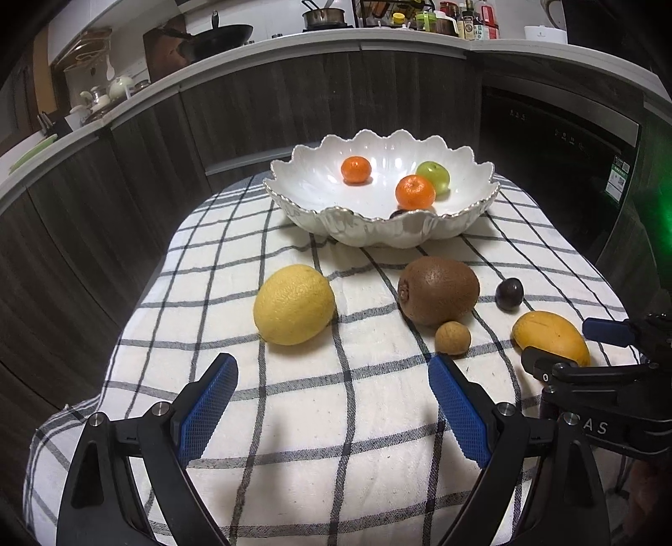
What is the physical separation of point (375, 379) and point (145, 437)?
0.486 ft

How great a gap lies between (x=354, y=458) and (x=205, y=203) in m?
0.464

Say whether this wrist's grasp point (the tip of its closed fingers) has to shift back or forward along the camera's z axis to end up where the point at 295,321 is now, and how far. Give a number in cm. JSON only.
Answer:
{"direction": "forward", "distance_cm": 3.9}

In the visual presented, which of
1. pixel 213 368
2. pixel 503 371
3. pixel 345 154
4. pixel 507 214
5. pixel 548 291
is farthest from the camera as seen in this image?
pixel 345 154

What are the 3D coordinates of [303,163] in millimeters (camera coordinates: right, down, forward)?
(-44, -184, 355)

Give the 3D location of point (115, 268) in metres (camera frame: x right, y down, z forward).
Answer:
(-0.828, -0.067, 0.721)

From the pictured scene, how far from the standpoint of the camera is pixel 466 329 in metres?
0.166

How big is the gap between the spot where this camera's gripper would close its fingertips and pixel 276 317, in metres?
0.055

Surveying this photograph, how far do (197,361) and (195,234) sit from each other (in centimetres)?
22.6

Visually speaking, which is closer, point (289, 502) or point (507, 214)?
point (289, 502)

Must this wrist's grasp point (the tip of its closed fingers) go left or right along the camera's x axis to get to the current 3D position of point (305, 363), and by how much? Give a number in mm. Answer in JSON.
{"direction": "left", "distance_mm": 21}

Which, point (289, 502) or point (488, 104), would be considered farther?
point (488, 104)

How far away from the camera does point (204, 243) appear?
1.057 feet

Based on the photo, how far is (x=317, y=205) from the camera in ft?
1.090

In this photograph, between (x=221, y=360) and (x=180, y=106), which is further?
(x=180, y=106)

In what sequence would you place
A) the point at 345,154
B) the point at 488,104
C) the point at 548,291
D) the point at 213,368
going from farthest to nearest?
the point at 488,104
the point at 345,154
the point at 548,291
the point at 213,368

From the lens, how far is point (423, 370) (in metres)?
0.170

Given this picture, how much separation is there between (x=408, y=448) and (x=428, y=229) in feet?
0.560

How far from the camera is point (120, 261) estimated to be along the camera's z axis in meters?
0.754

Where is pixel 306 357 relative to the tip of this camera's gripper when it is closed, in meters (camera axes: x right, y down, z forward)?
(-0.020, 0.019, 0.059)

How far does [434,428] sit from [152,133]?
1080 millimetres

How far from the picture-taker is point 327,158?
374 mm

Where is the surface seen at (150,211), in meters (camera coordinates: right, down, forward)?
(-0.780, -0.315, 0.867)

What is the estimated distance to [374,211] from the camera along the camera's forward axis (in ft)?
1.018

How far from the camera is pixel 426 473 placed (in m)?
0.118

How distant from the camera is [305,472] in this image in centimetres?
12.8

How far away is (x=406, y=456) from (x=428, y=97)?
0.929 meters
